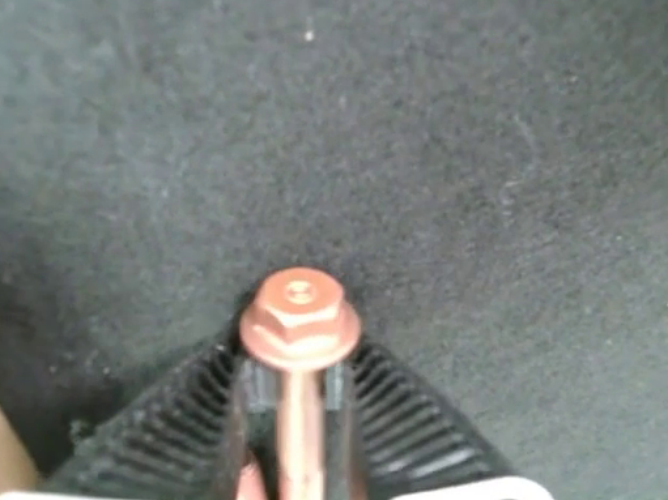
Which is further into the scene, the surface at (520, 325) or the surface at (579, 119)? surface at (520, 325)
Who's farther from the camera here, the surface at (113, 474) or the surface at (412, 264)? surface at (412, 264)
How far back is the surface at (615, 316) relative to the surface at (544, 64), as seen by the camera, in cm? 4.1
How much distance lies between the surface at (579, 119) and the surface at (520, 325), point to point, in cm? 5.3
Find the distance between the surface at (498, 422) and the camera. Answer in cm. 16.3
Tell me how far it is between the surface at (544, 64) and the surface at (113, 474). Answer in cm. 9.9
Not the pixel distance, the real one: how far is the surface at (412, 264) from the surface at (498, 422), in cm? 6.3
